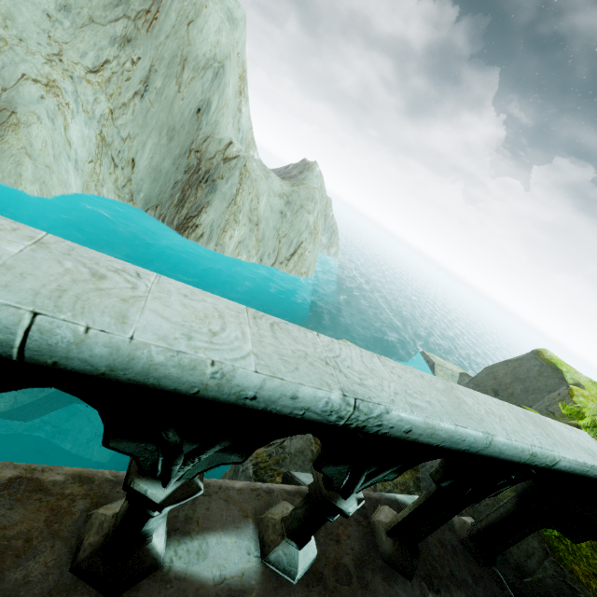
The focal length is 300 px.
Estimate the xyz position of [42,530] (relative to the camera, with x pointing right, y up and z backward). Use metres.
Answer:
(-1.09, -0.98, -1.27)

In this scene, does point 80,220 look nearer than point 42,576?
No

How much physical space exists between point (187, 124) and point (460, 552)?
22.0 m

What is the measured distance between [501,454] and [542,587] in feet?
6.86

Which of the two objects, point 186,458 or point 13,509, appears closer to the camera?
point 186,458

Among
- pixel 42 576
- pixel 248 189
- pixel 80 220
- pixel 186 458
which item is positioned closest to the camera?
pixel 186 458

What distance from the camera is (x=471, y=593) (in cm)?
214

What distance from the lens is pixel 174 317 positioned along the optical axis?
79 centimetres

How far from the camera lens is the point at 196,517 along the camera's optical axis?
1.61 metres

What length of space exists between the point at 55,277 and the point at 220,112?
2210 centimetres

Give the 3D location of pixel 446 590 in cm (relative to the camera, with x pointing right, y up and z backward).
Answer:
(102, -201, -206)

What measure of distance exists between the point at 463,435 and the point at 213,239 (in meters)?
20.1

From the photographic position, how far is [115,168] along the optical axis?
17844mm

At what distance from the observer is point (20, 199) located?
45.0 feet

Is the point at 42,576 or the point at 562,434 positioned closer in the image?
the point at 42,576

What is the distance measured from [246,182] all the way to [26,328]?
20.8 meters

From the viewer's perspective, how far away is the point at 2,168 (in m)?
13.1

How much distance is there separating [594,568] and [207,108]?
892 inches

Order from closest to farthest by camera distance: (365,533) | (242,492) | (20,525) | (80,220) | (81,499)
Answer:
1. (20,525)
2. (81,499)
3. (242,492)
4. (365,533)
5. (80,220)

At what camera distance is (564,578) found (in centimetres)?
226

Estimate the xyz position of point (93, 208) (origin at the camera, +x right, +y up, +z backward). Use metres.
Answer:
(-11.85, 5.21, -17.28)

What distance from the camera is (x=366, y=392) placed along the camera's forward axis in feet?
3.30

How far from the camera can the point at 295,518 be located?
5.41ft
